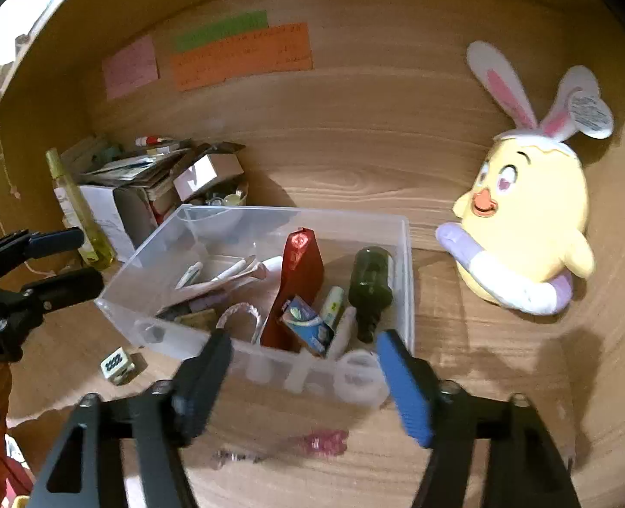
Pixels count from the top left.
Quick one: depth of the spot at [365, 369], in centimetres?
13 centimetres
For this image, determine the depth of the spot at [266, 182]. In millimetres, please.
381 millimetres
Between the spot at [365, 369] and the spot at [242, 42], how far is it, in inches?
15 inches
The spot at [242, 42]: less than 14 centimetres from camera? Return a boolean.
false
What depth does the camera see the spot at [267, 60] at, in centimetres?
26 centimetres
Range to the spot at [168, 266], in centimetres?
28 centimetres
